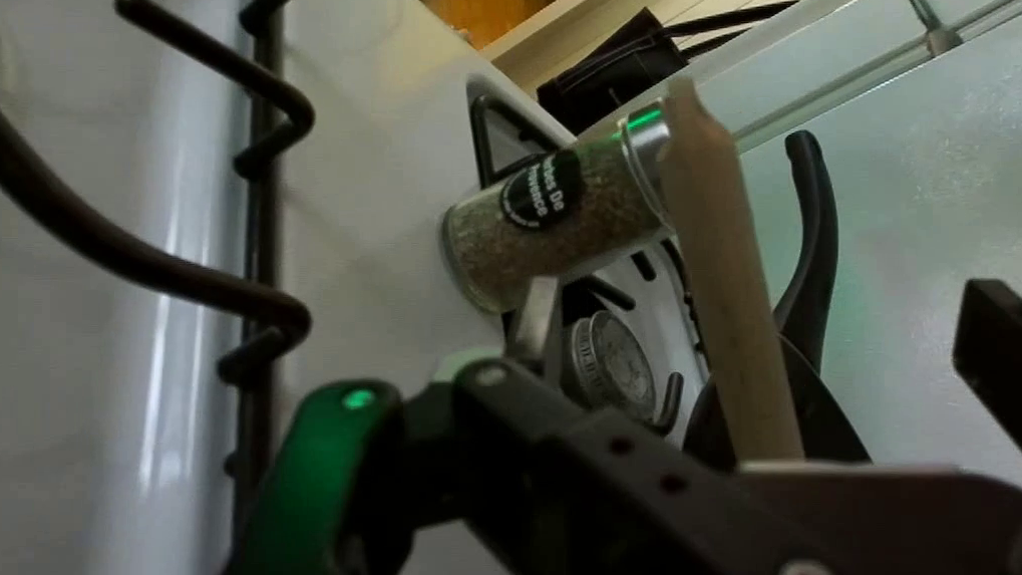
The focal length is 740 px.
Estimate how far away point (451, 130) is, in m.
0.30
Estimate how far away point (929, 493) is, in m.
0.09
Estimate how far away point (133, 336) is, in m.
0.17
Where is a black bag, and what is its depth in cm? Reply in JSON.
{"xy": [636, 58], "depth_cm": 156.1}
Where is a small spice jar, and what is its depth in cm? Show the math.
Pixel: (569, 214)
Edge pixels: (541, 159), (594, 270)
Span in pixels = √((594 − 541)² + (270 − 159)²) = 123 px
True span ≈ 4.1 cm
Distance from the camera = focal length × true span / span in pixels = 740 × 4.1 / 123 = 24.7 cm
